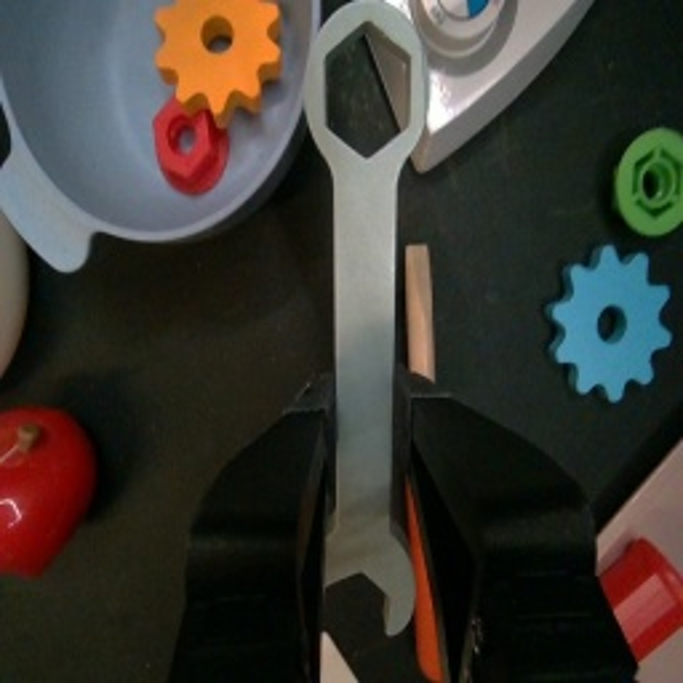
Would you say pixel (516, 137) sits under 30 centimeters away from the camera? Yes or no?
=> Yes
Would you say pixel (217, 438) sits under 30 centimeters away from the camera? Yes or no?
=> Yes
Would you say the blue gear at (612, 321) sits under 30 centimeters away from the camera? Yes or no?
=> Yes
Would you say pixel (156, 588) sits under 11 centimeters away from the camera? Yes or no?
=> No
